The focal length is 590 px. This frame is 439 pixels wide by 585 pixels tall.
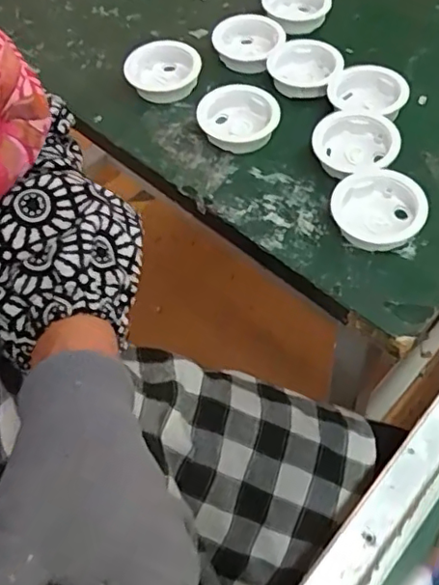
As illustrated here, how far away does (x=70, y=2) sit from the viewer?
0.703 m

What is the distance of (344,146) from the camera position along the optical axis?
20.46 inches

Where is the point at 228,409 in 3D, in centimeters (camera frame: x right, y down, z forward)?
(0.9, 9.9, 50.9)

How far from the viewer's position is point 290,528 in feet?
1.672

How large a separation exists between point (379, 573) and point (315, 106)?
1.324 feet

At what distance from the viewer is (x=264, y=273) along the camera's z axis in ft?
4.293

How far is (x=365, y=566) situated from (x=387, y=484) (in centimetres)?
4.3

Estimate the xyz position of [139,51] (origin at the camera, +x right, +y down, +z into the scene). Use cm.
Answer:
(-8.1, -24.5, 59.0)

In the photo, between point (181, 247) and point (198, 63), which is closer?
point (198, 63)

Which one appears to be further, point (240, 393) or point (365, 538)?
point (240, 393)

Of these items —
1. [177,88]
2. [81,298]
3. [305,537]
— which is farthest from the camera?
[177,88]

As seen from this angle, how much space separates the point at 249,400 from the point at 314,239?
15.9 centimetres

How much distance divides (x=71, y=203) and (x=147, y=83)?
0.294 metres

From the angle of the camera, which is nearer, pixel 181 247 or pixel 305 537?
pixel 305 537

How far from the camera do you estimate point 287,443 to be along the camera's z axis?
1.701 feet

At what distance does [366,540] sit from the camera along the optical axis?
0.310m

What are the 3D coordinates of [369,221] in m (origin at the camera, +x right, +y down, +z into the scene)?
(0.123, -0.058, 0.469)

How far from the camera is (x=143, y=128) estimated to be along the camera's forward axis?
0.566 m

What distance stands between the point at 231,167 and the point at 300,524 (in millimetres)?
316

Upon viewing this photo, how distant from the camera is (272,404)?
53.6cm

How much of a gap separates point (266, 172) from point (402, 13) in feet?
1.014

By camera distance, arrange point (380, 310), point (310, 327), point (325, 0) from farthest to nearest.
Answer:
point (310, 327) > point (325, 0) > point (380, 310)

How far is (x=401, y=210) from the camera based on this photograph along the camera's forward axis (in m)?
0.472
